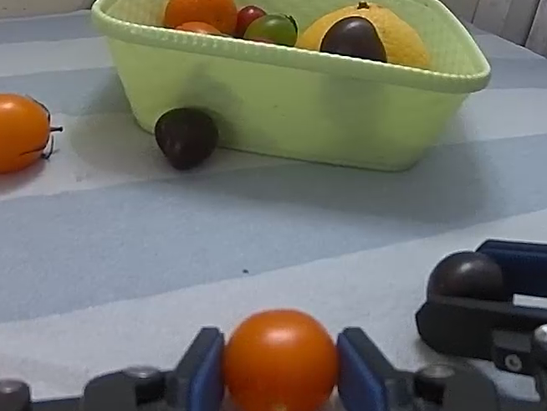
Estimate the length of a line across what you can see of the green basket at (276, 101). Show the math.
Real span ~ 15.0 cm
Opposite edges: (103, 34), (475, 90)
Span in the image = sqrt((475 - 103)**2 + (90 - 34)**2) = 376 px
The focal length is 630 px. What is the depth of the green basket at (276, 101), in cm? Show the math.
Distance from the camera = focal length * real span / span in the image = 630 * 15.0 / 376 = 25.1 cm
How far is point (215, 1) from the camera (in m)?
0.333
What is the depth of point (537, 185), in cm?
29.5
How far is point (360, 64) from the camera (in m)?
0.228
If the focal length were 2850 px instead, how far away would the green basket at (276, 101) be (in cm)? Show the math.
Distance from the camera = focal length * real span / span in the image = 2850 * 15.0 / 376 = 113.7 cm
